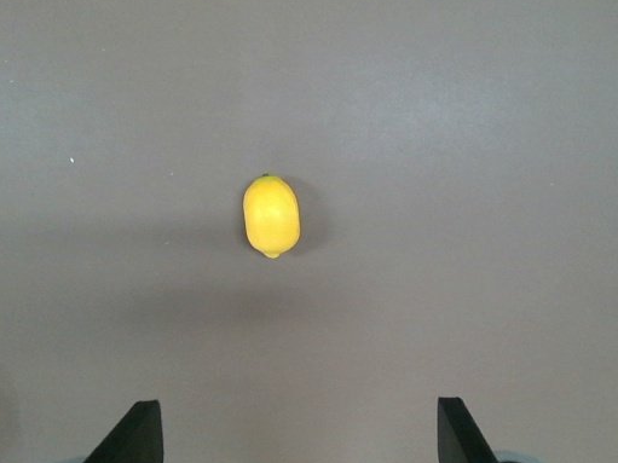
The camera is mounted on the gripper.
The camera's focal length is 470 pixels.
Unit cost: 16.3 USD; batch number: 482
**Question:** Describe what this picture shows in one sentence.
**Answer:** A single yellow lemon lies on a plain grey surface, with the two dark fingers of an open gripper visible at the bottom edge.

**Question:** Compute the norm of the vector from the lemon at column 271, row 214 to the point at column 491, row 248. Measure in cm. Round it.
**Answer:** It's about 27 cm.

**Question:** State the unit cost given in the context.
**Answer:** 16.3 USD

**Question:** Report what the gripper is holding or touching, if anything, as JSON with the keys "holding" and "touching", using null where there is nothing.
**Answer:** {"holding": null, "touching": null}

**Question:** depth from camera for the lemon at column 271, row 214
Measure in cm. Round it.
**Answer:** 50 cm.

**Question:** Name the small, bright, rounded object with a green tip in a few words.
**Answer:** a yellow lemon

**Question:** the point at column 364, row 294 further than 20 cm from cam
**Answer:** yes

